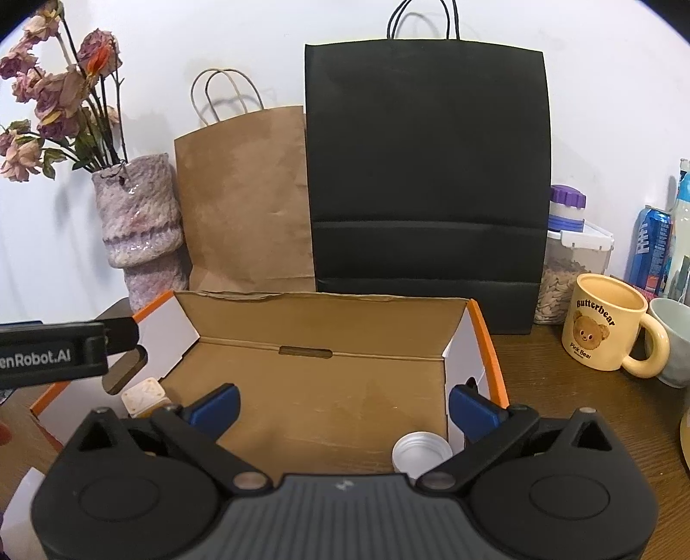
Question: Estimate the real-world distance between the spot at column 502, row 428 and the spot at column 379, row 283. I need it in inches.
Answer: around 11 in

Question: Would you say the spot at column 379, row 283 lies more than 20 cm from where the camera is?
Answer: yep

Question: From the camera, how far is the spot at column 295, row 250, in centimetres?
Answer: around 38 cm

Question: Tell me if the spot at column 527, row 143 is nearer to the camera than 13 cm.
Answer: nope

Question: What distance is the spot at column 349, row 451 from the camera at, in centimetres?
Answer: around 22 cm

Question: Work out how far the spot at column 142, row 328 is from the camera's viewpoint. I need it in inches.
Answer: around 11 in

